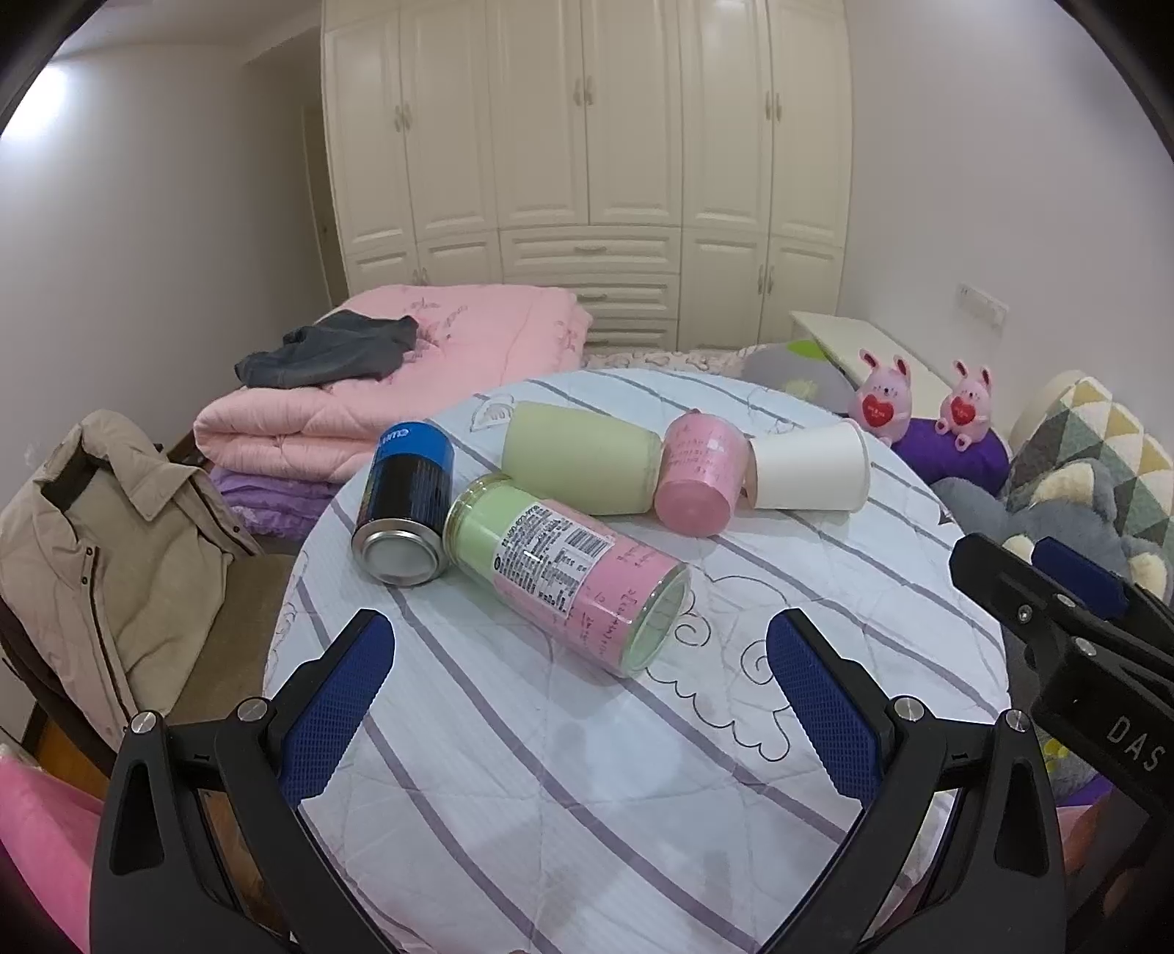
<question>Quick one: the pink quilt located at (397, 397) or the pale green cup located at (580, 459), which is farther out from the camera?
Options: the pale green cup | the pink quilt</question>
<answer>the pink quilt</answer>
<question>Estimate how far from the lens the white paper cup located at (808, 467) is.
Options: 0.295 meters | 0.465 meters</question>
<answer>0.295 meters</answer>
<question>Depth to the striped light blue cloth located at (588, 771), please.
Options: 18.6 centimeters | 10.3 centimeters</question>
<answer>18.6 centimeters</answer>
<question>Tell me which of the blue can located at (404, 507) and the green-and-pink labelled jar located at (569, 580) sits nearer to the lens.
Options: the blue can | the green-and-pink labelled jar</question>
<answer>the green-and-pink labelled jar</answer>
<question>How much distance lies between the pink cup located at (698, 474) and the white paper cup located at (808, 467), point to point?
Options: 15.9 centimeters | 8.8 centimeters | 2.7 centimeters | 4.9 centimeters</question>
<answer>8.8 centimeters</answer>
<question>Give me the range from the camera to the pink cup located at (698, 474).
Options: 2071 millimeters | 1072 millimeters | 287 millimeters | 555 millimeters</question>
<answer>287 millimeters</answer>
